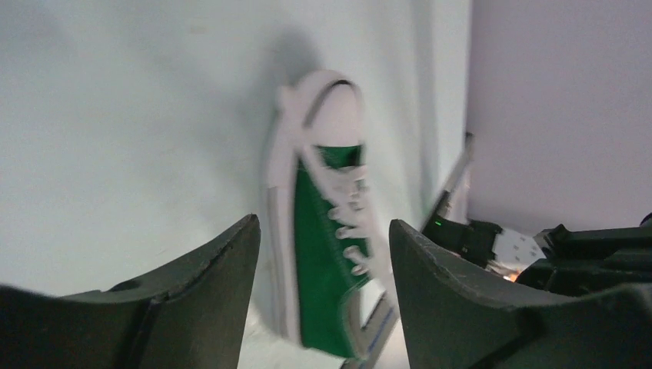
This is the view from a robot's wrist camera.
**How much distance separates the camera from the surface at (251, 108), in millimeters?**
approx. 229 millimeters

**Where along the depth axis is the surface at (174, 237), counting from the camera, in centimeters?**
approx. 20 centimeters

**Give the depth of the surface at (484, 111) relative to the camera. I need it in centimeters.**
approx. 80 centimeters

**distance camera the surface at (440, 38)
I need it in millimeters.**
approx. 480 millimeters

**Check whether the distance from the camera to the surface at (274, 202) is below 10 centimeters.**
no

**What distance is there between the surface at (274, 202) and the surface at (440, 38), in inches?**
approx. 15 inches

